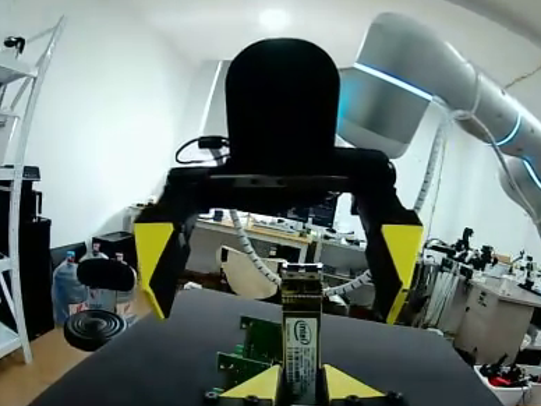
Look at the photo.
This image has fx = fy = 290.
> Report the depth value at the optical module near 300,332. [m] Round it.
Close to 0.10 meters.
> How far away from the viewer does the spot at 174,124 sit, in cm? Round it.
Close to 335 centimeters.
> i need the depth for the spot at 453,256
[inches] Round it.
It's 83 inches away.
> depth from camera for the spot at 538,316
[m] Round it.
It's roughly 1.48 meters from the lens.
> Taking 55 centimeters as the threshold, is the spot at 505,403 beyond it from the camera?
Yes.
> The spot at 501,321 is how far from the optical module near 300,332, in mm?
I'd say 2086 millimeters.
